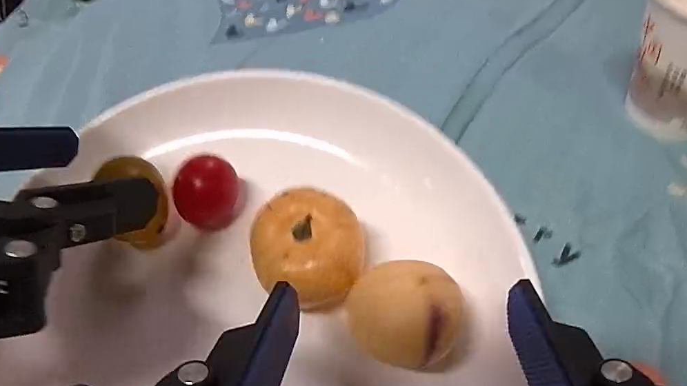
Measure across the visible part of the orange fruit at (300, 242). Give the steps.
Physical size ≈ 4.5 cm
Endpoints: (254, 218), (361, 275)
Size in pixels = √((361 - 254)² + (275 - 218)²) = 121 px
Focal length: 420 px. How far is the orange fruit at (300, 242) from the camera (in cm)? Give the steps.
Depth = focal length · physical size / size in pixels = 420 · 4.5 / 121 = 15.6 cm
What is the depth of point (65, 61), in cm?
26.8
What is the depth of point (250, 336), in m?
0.086
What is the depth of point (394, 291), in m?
0.136
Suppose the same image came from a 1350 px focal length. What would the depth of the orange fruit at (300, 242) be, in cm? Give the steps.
Depth = focal length · physical size / size in pixels = 1350 · 4.5 / 121 = 50.2 cm
